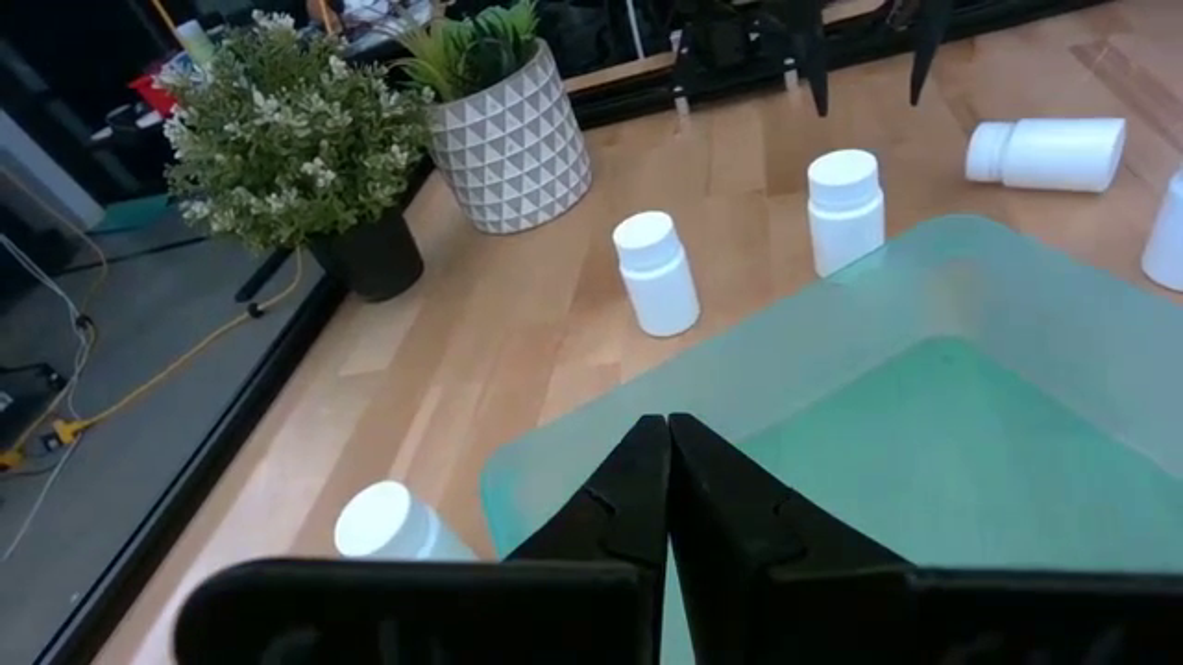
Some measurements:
Query: The white patterned pot at pixel 507,137 — how wide is it in reality?
A. 0.118 meters
B. 0.210 meters
Result: A.
Query: The green plant at pixel 298,137 — how wide is it in reality?
A. 0.173 meters
B. 0.123 meters
Result: A.
Query: How far off is the green plant at pixel 298,137 from the dark pot at pixel 372,257?
A. 0.122 meters
B. 0.066 meters
Result: A.
